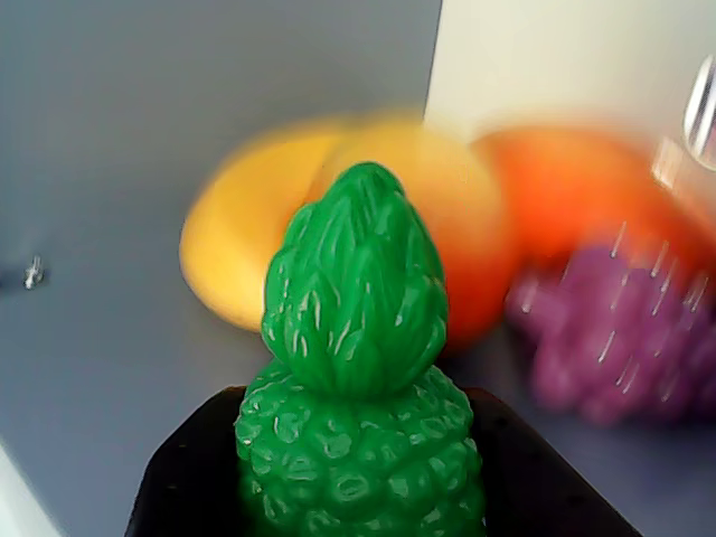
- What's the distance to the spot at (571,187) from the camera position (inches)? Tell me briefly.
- Somewhere near 9.1 in.
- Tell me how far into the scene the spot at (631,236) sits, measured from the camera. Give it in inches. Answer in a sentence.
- I'd estimate 8.2 in.
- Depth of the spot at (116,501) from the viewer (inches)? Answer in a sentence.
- I'd say 6.7 in.
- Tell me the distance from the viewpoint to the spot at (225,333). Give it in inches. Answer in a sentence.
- That's 8.9 in.
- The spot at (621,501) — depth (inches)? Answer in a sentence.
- It's roughly 7.3 in from the lens.
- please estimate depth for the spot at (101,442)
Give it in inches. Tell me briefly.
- Looks like 7.3 in.
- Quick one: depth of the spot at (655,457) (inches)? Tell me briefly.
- 7.9 in, roughly.
